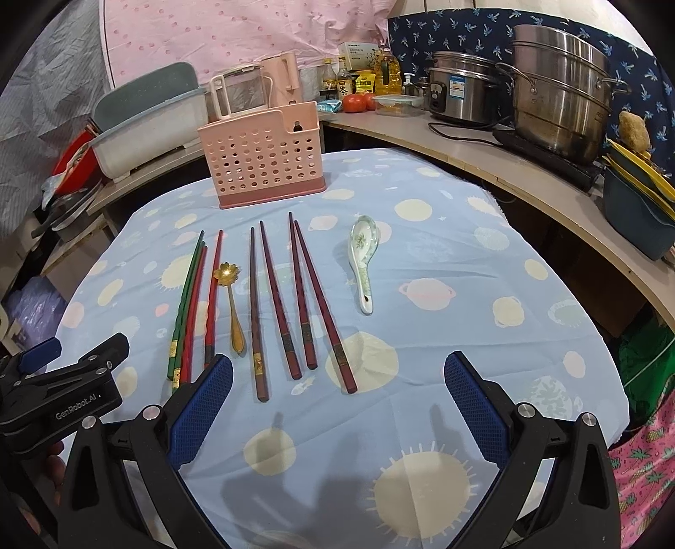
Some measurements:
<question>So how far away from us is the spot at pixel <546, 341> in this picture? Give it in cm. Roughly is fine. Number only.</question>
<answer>18</answer>
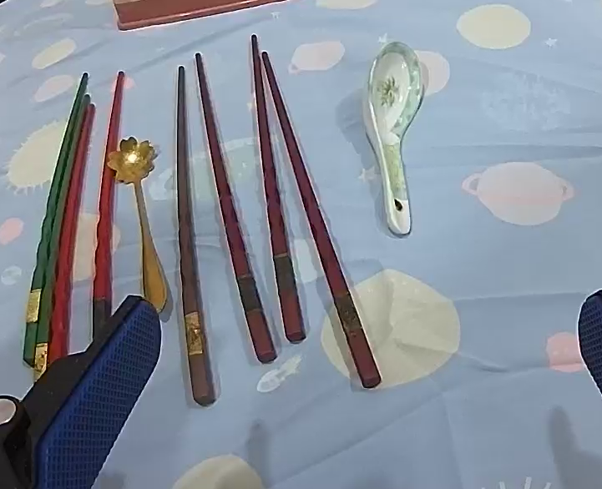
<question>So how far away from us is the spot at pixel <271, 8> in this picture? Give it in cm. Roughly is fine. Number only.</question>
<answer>38</answer>
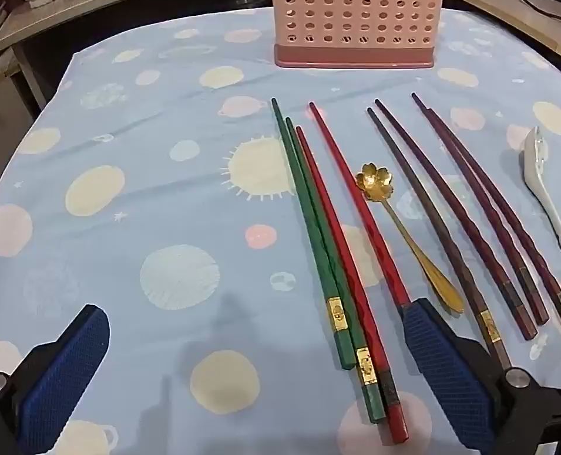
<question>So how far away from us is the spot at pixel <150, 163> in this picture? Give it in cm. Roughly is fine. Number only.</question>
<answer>27</answer>
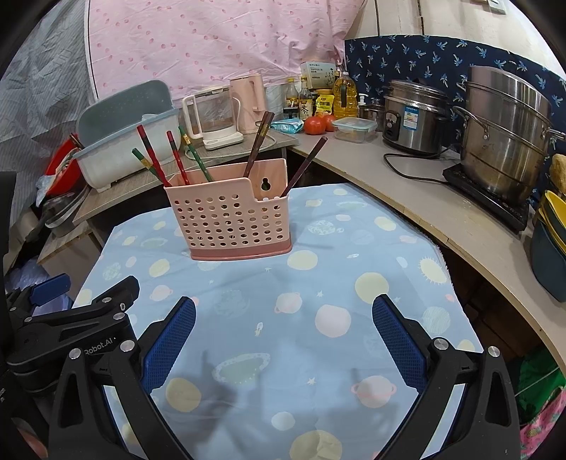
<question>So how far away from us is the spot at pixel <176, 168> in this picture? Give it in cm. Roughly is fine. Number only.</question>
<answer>59</answer>
